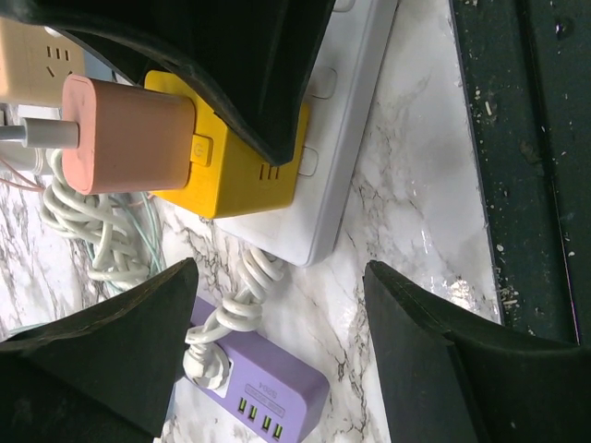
[request] A shout from the camera bounces off each object. Which of the purple USB hub or the yellow adapter cube located at (233, 182) sends its echo back quicker?
[reply] The yellow adapter cube.
[request] Moving straight at a fixed speed, which of the purple USB hub or the yellow adapter cube located at (233, 182) would take the camera fewer seconds to touch?
[reply] The yellow adapter cube.
[request] Calling sorted(objects, key=lambda o: o.y) on pixel coordinates with y pointing down, which is first, the white power strip or the purple USB hub?
[reply] The white power strip.
